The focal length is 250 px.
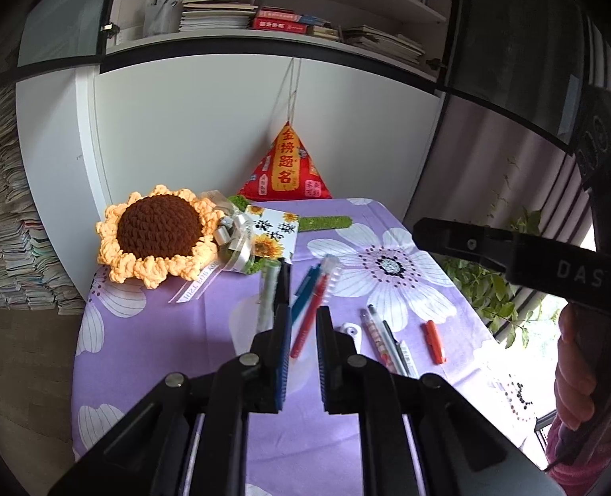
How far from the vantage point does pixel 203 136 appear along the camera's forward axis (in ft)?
1.723

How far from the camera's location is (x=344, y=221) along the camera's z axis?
0.447 m

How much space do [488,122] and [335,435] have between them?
0.913 metres

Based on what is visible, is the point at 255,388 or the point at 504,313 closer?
the point at 255,388

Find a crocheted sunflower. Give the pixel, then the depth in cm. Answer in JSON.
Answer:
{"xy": [157, 233], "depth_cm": 27.2}

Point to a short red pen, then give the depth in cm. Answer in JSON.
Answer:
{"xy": [435, 342], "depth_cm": 27.5}

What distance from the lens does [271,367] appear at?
0.075 meters

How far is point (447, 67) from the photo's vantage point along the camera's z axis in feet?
1.848

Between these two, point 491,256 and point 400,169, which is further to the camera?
point 400,169

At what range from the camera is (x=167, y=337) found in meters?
0.237

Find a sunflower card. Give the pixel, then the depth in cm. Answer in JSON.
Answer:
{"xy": [271, 233], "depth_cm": 36.7}

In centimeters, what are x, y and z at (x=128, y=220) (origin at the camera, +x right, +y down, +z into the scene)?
(-24.4, -3.8, 27.0)

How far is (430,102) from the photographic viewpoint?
0.649 m

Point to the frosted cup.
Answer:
(245, 330)

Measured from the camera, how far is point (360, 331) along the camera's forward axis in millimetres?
275

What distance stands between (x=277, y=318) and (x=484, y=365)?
33.7 cm

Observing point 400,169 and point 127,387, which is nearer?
point 127,387

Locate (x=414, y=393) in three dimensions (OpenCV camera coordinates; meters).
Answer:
(0.036, 0.048, 0.064)

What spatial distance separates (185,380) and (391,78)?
0.826 meters

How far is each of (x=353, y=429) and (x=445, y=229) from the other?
8.16 inches

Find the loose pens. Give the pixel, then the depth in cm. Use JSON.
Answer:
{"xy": [378, 337], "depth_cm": 27.1}

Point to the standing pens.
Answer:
(307, 322)

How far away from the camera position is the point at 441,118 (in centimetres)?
72.9
